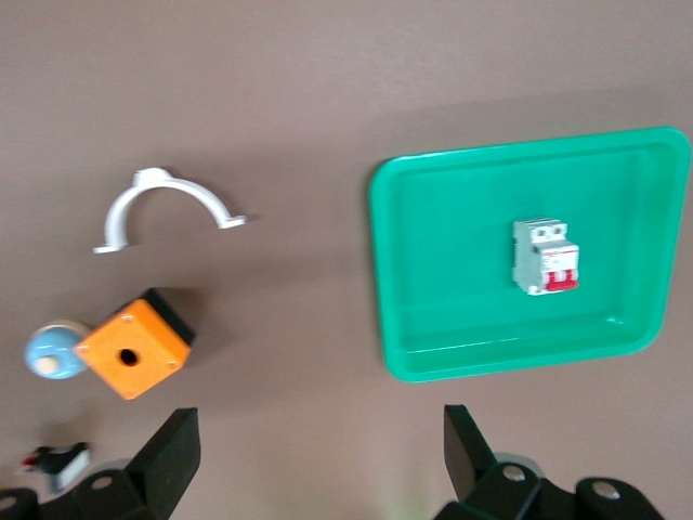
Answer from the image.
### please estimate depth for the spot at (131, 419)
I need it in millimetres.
~519 mm

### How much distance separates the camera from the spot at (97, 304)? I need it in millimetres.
~464 mm

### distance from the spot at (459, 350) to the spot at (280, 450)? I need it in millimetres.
~268 mm

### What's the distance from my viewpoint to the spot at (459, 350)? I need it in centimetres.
~50.8 cm

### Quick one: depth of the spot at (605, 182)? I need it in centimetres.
~45.6 cm

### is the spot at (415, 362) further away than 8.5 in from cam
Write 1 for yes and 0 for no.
1

